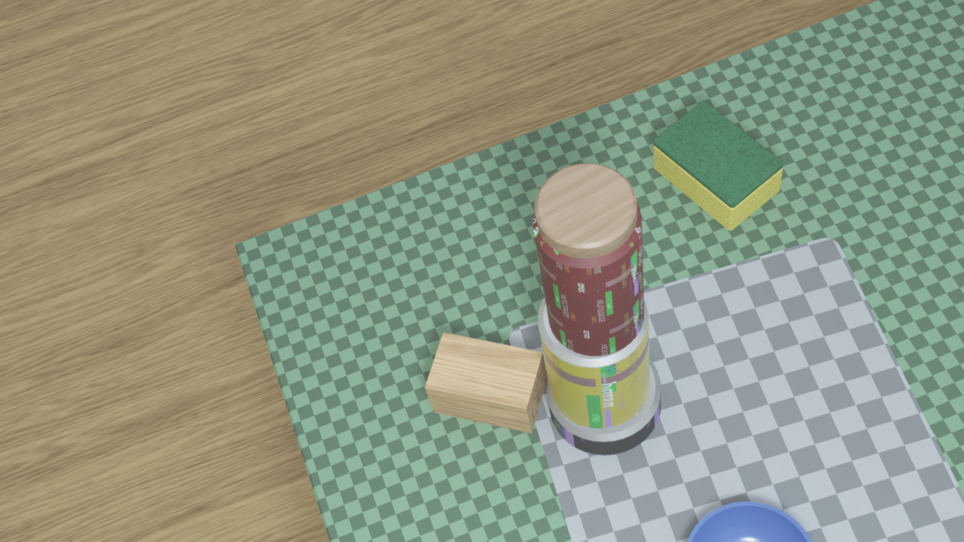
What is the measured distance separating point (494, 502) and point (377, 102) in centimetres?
110.8

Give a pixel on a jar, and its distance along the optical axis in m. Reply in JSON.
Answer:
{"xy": [590, 258], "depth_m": 0.726}

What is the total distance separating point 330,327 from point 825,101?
46.4 centimetres

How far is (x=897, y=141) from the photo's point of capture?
105.9 cm

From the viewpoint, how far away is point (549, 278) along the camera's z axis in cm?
76.2

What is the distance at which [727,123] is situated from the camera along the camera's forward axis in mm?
1041

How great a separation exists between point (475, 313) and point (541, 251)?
0.291 metres

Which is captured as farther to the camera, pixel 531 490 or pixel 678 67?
pixel 678 67

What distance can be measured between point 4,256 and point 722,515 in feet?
4.410

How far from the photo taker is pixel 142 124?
6.511 ft

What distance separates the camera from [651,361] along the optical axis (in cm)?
94.8

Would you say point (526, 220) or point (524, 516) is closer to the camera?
point (524, 516)

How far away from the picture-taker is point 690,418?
37.59 inches

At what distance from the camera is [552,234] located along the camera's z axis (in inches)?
28.30

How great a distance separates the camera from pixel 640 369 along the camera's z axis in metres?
0.867

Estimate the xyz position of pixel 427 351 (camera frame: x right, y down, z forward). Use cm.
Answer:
(-4.4, 6.5, 101.3)

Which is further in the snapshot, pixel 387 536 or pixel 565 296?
pixel 387 536

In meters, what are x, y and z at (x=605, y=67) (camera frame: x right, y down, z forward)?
(0.188, -0.310, 1.928)
